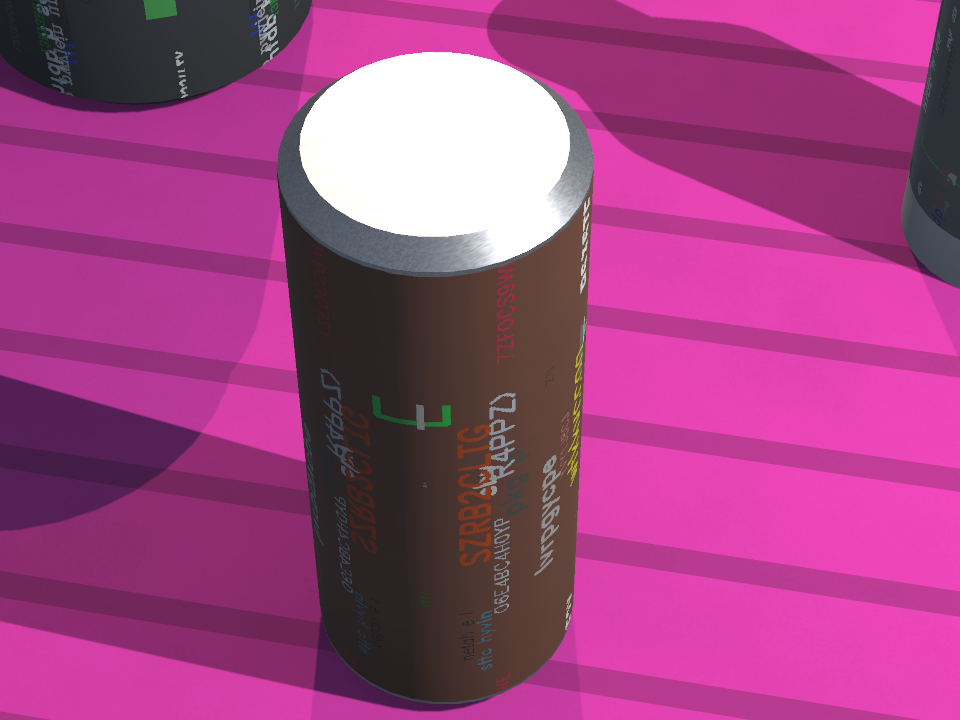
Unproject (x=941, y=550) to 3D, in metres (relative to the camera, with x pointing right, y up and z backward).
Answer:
(0.100, -0.041, -0.479)

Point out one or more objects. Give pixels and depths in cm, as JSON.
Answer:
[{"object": "can", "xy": [440, 365], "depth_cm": 37.1}]

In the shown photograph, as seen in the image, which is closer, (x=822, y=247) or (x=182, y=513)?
(x=182, y=513)

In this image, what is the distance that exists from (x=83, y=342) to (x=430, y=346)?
0.572 feet

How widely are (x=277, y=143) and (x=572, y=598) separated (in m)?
0.17

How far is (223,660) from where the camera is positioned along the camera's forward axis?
461 millimetres

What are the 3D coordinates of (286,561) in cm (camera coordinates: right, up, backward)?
(-4.2, -4.3, -47.7)

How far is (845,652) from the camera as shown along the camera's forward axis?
0.46m

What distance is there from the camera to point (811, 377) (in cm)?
51.2

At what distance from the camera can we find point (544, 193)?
1.182 feet

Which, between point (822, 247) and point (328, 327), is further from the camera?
point (822, 247)

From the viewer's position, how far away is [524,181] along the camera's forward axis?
1.188ft

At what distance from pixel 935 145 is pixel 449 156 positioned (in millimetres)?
183

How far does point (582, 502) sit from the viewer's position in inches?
19.20

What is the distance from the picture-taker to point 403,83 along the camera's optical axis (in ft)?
1.24

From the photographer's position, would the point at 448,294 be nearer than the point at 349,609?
Yes

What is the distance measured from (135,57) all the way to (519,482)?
205 mm

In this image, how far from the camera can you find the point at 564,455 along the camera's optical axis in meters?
0.41
